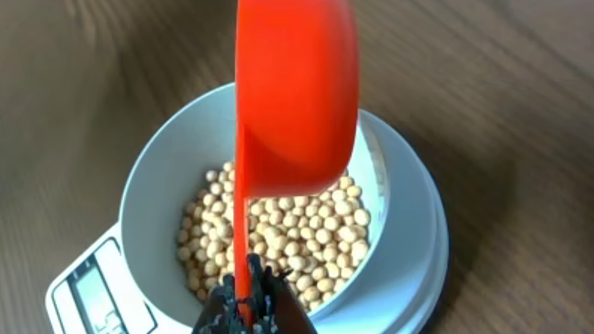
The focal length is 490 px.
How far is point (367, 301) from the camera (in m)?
0.208
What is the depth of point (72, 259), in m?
0.328
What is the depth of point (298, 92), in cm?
10.0
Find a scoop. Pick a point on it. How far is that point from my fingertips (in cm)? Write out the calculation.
Where the fingertips would meet: at (236, 330), depth ≈ 9.5 cm
Scoop: at (297, 50), depth ≈ 10.1 cm
Ahead = object depth − fingertip depth = 10.1 − 9.5 = 0.6 cm
Right of the fingertips ≈ 1.3 cm
Down from the fingertips ≈ -5.6 cm
Distance = √(ahead² + right² + down²) = √(0.6² + 1.3² + (-5.6)²) = 5.8 cm
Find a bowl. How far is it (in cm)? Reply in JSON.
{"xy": [190, 146], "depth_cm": 24.9}
